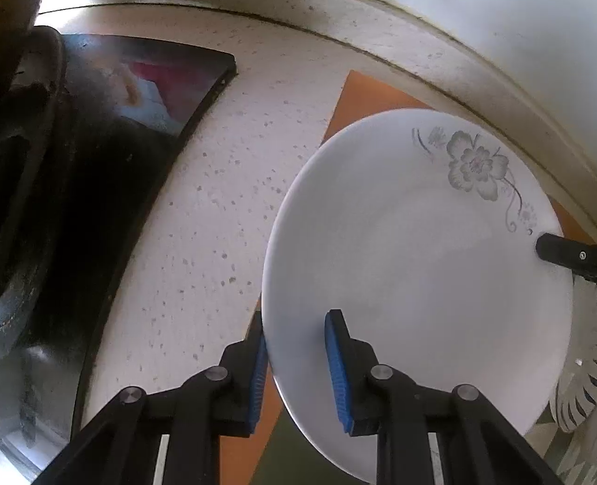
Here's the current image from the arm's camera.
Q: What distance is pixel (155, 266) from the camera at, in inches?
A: 5 inches
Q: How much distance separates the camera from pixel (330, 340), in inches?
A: 4 inches
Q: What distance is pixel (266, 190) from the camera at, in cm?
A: 15 centimetres
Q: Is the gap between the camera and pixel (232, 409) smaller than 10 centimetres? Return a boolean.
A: true
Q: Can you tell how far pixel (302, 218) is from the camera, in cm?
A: 11 centimetres
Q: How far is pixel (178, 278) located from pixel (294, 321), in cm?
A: 7 centimetres
